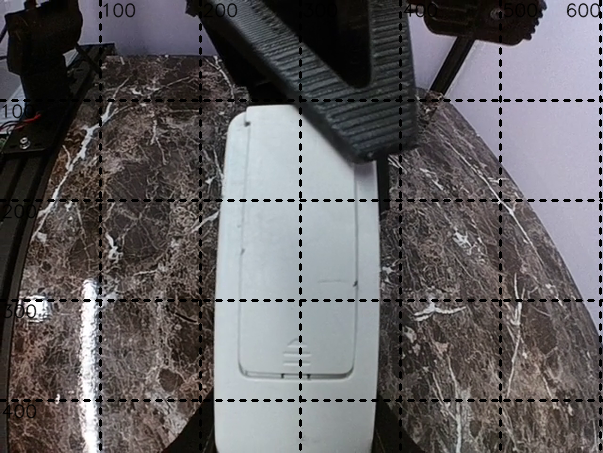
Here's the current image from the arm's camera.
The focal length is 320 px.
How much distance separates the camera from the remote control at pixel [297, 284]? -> It's roughly 2.6in from the lens.
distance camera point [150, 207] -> Roughly 10.9in from the viewpoint.
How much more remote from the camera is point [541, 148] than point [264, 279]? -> Just about 15.7in.
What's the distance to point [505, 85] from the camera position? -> Looks like 20.6in.
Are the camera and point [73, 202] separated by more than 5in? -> yep
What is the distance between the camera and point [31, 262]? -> Around 8.3in.
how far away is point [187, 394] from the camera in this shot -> Estimated at 7.6in.
